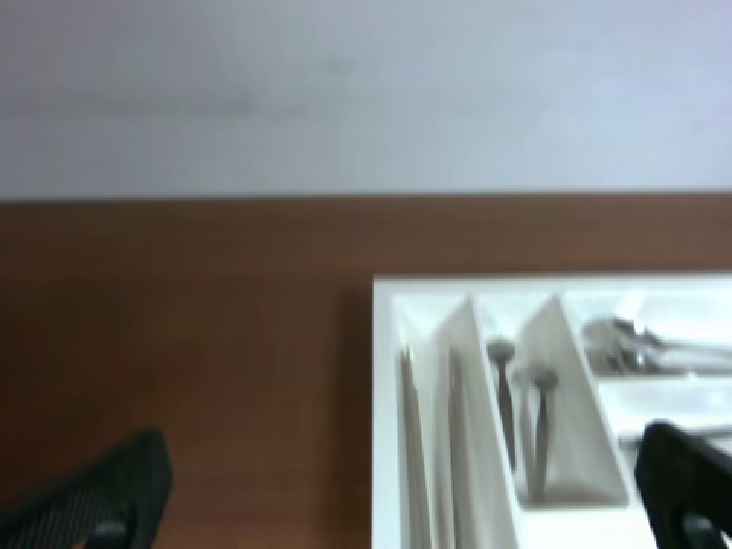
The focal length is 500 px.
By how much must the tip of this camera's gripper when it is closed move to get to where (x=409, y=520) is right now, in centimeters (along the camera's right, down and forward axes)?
(2.5, 14.5, 26.1)

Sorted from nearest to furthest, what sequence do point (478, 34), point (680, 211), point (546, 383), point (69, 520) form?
1. point (69, 520)
2. point (546, 383)
3. point (478, 34)
4. point (680, 211)

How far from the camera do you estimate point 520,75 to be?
0.547 meters

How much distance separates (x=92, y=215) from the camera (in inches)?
25.36

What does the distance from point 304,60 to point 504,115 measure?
0.238 meters

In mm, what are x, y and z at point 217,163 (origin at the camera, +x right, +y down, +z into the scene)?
(-183, -138, 633)

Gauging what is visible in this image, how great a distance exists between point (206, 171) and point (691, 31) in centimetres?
58.5

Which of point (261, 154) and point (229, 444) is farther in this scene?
point (261, 154)

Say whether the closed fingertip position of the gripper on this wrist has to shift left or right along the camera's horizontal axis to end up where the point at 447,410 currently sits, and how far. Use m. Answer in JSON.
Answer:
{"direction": "right", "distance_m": 0.063}

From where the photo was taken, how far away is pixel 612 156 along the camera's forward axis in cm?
61.6

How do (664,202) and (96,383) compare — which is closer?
(96,383)

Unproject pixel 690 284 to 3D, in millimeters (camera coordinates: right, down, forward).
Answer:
(311, 9, 449)

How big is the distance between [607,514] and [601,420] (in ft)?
0.229

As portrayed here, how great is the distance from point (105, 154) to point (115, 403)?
0.330m

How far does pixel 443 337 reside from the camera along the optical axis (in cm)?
47.2

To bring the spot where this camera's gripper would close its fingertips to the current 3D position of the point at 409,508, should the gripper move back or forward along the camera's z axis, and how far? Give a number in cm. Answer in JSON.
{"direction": "forward", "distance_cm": 26.7}

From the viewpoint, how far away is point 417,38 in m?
0.523

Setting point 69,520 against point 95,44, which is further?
point 95,44

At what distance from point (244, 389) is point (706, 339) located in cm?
44.1

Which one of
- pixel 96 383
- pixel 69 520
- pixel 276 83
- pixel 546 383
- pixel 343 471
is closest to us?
pixel 69 520

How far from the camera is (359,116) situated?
1.921 feet

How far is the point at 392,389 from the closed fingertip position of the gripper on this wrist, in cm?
29.2

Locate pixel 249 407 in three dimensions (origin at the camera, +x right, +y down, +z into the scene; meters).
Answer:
(-0.099, 0.115, 0.434)

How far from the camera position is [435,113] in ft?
1.908

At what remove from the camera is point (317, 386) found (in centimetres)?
44.6

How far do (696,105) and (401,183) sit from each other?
0.372 metres

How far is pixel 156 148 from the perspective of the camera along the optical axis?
0.620 m
